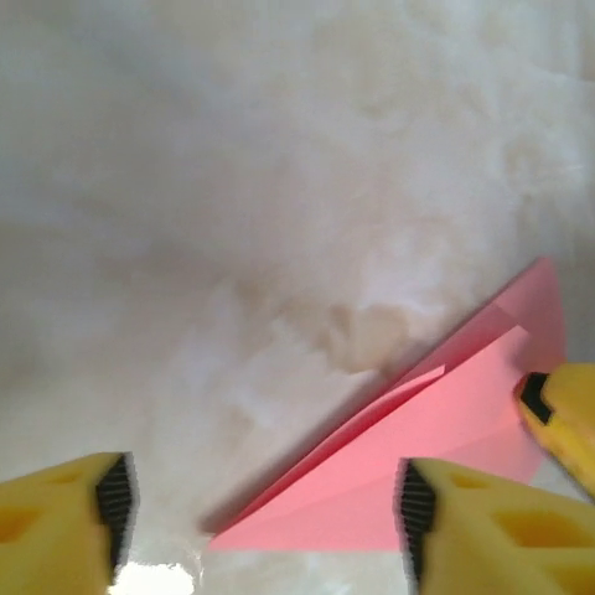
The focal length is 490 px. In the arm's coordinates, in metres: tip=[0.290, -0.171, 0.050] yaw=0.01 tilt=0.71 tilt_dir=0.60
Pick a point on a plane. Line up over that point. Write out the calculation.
Plane: pixel (419, 434)
Going straight down, the gripper lands at: (168, 418)
Offset right in the picture: about 0.103 m
Offset up in the picture: about -0.024 m
Picture right, in the arm's axes = (cos(yaw), sin(yaw)) = (cos(0.01), sin(0.01)) = (1.000, 0.010)
Picture up, in the arm's axes = (-sin(yaw), cos(yaw)) = (-0.010, 1.000)
Move = offset right * picture right + offset up * picture up = 0.103 * (1.000, 0.010) + (-0.024) * (-0.010, 1.000) = (0.103, -0.023) m
New position = tip + move = (0.290, -0.171) + (0.103, -0.023) = (0.393, -0.194) m
Distance to move = sqrt(0.103^2 + (-0.023)^2) = 0.106 m
Lined up to begin with (within 0.02 m)? 0.106 >= 0.02, so no
